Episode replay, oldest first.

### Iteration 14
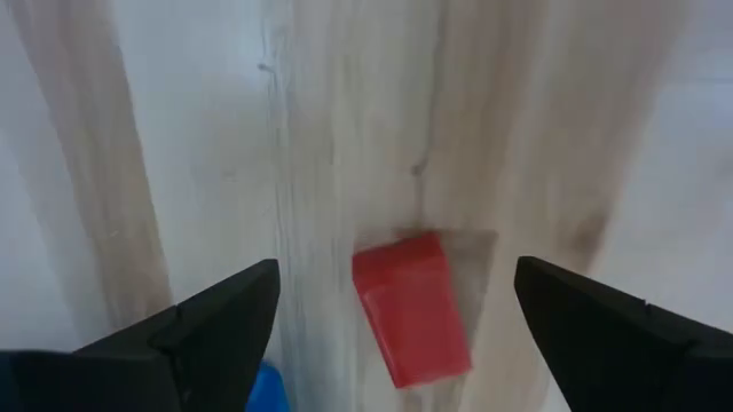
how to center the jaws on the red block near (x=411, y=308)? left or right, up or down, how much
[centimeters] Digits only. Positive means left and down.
(-0.5, +2.5)
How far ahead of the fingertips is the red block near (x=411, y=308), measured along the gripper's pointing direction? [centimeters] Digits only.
1.8

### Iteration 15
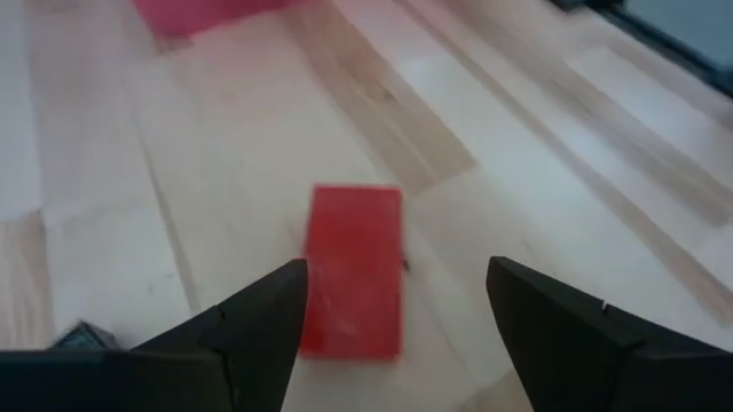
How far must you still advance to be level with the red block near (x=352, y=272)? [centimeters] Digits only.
1.5

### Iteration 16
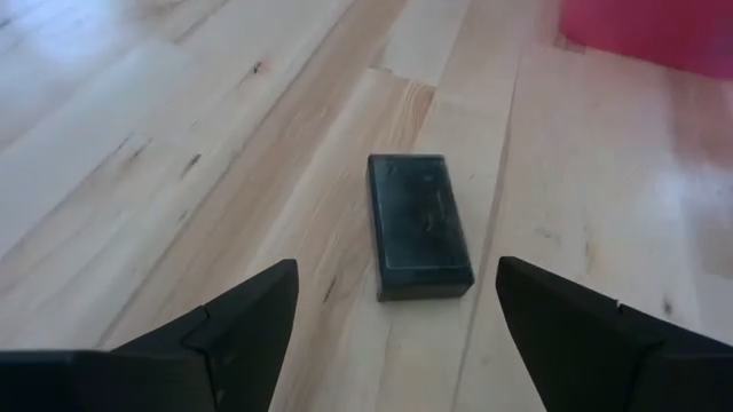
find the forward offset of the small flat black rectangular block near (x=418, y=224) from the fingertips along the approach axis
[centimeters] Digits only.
4.0
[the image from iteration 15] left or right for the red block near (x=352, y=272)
left
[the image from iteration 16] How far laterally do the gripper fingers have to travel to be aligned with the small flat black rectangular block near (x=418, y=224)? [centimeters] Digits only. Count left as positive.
-0.9
